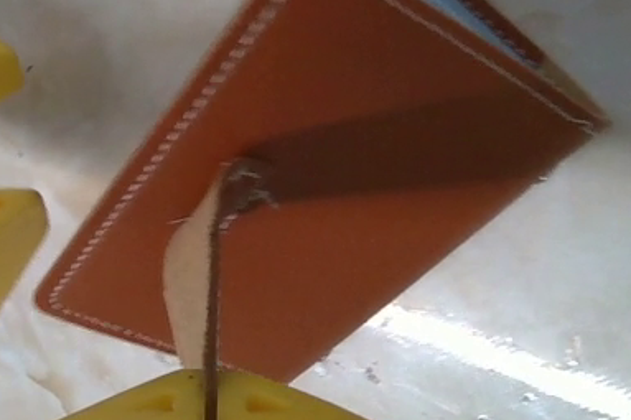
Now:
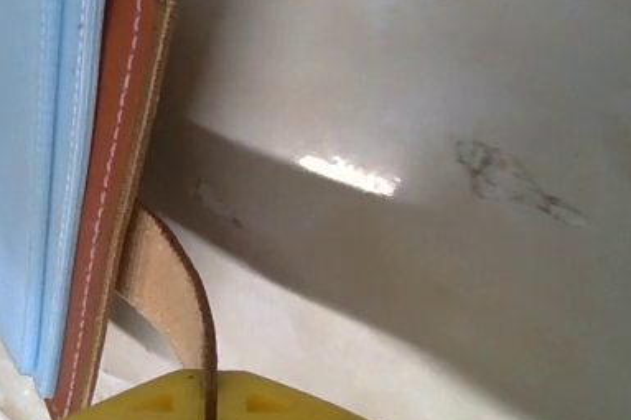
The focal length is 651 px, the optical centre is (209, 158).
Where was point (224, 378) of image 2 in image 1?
on the gripper
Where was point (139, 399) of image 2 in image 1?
on the gripper
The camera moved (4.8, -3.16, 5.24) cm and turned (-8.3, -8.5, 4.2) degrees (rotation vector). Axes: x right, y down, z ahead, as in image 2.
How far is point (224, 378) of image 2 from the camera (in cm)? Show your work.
Match in image 1: it moves with the camera, so can't triangulate
Depth by eye ≈ 8.6 cm
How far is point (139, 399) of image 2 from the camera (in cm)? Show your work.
Match in image 1: it moves with the camera, so can't triangulate
Depth by eye ≈ 8.0 cm
